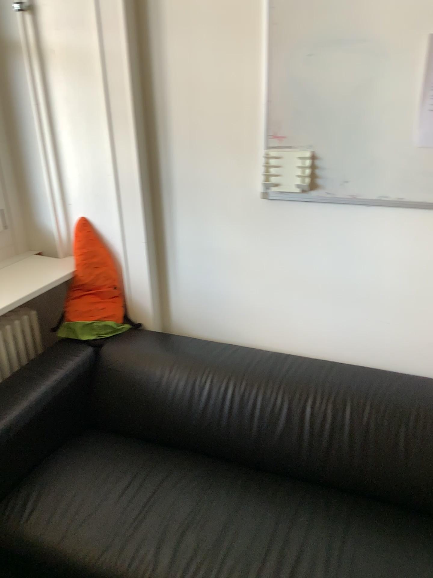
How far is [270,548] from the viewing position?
130 cm

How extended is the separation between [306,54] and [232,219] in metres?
0.59

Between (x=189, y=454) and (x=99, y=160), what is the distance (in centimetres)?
117

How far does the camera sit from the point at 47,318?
228 cm

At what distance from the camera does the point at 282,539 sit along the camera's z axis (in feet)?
4.36

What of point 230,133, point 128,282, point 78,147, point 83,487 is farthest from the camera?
point 128,282

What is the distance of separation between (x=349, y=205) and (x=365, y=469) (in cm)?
85

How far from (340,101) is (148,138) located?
71 centimetres

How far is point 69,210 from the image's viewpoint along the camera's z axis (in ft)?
6.64

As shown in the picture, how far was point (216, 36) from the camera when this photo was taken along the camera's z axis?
5.07ft

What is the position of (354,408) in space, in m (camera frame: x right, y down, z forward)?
(0.45, 0.41, 1.54)

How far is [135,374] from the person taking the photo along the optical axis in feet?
5.92

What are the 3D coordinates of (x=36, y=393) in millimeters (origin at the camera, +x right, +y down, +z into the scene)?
(-626, 384, 1666)

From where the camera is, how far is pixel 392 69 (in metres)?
1.36

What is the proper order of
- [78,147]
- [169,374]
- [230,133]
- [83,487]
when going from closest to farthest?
[83,487] → [230,133] → [169,374] → [78,147]

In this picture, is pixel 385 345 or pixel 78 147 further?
pixel 78 147

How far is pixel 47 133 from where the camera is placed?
1930 millimetres

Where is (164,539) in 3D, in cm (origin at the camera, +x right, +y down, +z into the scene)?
(-14, 71, 133)

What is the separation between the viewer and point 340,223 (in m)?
1.60

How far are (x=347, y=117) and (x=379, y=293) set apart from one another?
1.94 feet

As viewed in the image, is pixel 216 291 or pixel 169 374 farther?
pixel 216 291

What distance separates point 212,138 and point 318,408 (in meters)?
0.99

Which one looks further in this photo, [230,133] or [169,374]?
[169,374]
